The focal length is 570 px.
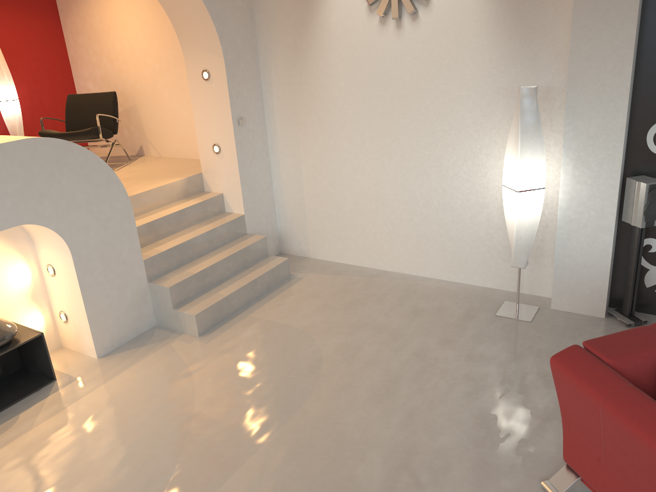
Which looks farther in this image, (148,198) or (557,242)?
(148,198)

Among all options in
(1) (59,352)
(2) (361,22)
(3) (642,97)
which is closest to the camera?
(3) (642,97)

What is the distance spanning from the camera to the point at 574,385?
2603 mm

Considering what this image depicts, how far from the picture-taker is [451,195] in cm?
498

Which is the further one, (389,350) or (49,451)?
(389,350)

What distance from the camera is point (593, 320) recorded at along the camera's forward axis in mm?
4410

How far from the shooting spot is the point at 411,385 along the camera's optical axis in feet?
12.5

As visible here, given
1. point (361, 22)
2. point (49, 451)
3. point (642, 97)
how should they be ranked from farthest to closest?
point (361, 22)
point (642, 97)
point (49, 451)

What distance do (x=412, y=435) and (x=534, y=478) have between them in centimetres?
70

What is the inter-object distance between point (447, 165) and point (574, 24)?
1.47 m

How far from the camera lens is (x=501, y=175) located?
15.4ft

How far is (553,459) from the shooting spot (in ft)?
10.1

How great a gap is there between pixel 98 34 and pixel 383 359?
17.0ft

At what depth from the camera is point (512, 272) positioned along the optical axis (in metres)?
4.92

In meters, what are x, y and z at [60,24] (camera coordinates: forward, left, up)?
(6.93, 3.26, 2.70)

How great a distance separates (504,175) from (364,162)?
1.46 m

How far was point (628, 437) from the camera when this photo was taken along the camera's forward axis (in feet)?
7.68

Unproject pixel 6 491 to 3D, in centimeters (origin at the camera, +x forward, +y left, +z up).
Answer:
(315, 178, -136)

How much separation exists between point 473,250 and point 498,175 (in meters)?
0.73

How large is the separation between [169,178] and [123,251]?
53.6 inches

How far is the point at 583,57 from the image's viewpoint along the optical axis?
391cm

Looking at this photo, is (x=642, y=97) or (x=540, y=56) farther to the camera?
(x=540, y=56)

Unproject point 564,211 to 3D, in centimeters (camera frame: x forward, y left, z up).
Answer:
(432, -180, 26)
